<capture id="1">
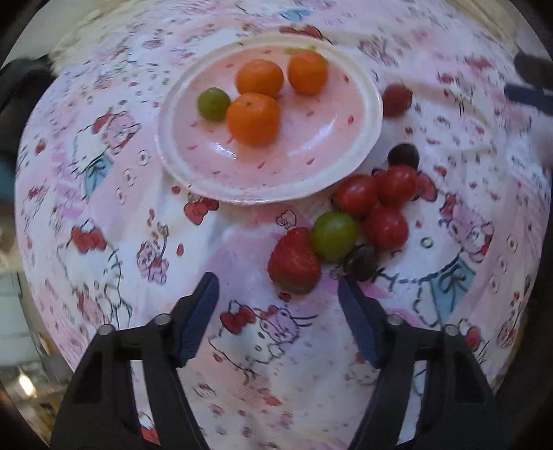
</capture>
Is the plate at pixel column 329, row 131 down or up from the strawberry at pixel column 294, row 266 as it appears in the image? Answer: up
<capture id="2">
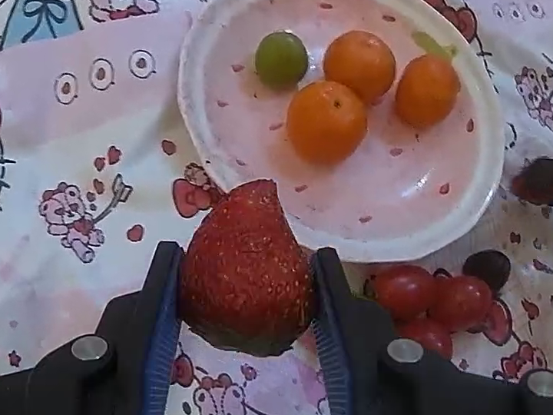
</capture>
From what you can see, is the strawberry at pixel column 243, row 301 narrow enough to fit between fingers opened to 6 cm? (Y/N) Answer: Y
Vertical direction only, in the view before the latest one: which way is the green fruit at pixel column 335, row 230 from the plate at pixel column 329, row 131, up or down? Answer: down
